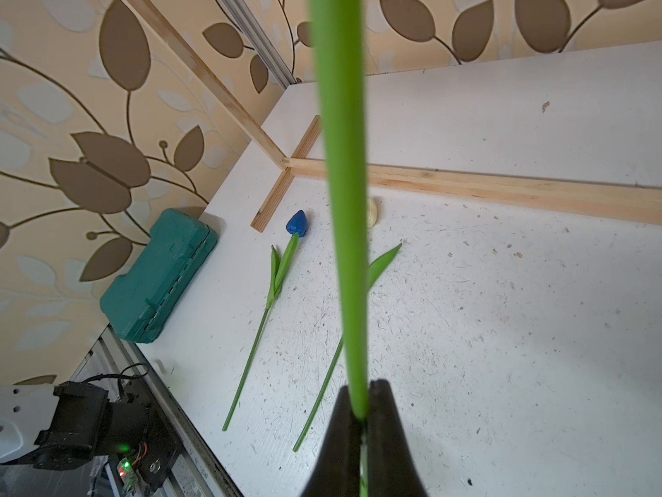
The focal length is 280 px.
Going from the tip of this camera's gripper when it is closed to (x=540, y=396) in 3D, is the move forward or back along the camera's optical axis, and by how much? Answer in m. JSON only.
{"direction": "forward", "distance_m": 0.147}

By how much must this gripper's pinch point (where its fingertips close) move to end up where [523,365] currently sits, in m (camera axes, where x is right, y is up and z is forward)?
(0.180, -0.059, 0.163)

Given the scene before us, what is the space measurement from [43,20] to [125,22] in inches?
4.76

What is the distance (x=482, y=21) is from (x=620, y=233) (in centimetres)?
36.0

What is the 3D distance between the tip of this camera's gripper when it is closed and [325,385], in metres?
0.289

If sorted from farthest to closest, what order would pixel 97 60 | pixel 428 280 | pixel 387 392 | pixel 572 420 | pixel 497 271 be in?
1. pixel 97 60
2. pixel 428 280
3. pixel 497 271
4. pixel 572 420
5. pixel 387 392

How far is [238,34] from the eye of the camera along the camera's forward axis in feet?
2.399

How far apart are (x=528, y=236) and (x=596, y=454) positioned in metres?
0.196

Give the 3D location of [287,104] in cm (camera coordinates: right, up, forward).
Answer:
(-11.3, 36.2, 75.6)

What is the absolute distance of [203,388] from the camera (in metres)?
0.472

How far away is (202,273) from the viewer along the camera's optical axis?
2.019 ft

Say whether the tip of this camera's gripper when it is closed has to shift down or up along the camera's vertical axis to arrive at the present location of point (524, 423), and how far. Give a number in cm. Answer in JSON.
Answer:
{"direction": "down", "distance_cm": 10.2}

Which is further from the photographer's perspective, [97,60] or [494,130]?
[97,60]

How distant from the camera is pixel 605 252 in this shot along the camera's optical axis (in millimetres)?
257

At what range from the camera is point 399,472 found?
0.063 m

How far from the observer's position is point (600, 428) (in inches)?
8.40

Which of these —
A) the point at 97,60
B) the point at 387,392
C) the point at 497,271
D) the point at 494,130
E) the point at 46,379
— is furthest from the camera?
the point at 46,379

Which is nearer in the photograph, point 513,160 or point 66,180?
point 513,160

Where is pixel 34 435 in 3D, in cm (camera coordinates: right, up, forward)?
(-33.8, -20.1, 36.4)

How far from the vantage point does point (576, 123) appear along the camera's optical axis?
0.326 m

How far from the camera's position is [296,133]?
666mm

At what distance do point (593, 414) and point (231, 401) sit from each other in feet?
1.422

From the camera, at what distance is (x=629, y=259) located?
244mm

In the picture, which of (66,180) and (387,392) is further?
(66,180)

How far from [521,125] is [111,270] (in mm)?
853

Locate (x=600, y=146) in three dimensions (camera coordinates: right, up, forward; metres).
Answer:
(0.325, 0.115, 0.300)

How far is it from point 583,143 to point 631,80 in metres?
0.104
